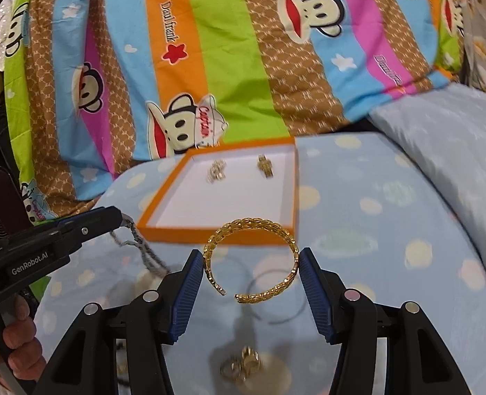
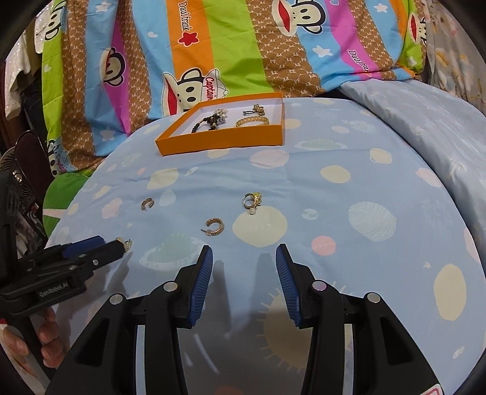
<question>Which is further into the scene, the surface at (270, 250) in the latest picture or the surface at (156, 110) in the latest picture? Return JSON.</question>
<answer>{"value": "surface at (156, 110) in the latest picture"}</answer>
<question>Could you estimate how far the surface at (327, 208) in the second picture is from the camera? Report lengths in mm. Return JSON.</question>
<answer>{"value_mm": 162}</answer>
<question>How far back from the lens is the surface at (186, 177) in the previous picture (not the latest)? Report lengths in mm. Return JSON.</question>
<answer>{"value_mm": 391}</answer>
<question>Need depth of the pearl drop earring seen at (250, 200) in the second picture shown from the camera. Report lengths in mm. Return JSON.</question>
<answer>{"value_mm": 188}</answer>
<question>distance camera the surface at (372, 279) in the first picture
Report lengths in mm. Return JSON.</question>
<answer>{"value_mm": 167}</answer>
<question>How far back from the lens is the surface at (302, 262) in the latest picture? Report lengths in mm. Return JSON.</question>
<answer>{"value_mm": 133}</answer>
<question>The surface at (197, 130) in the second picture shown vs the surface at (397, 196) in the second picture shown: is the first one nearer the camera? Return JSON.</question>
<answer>{"value": false}</answer>
